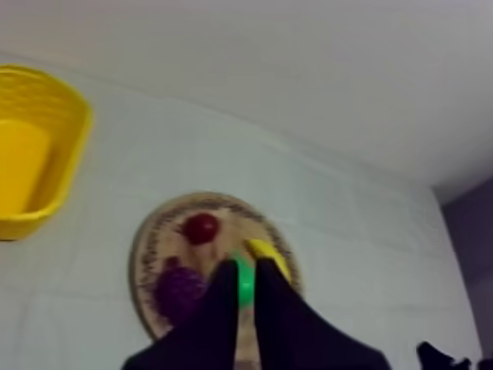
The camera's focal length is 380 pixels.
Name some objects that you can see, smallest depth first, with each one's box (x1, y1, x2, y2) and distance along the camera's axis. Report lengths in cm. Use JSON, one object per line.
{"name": "round wooden plate", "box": [129, 192, 302, 369], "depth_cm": 58.9}
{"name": "red toy fruit", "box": [181, 213, 220, 245], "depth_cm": 60.7}
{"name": "yellow toy banana", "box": [246, 239, 291, 282], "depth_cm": 67.6}

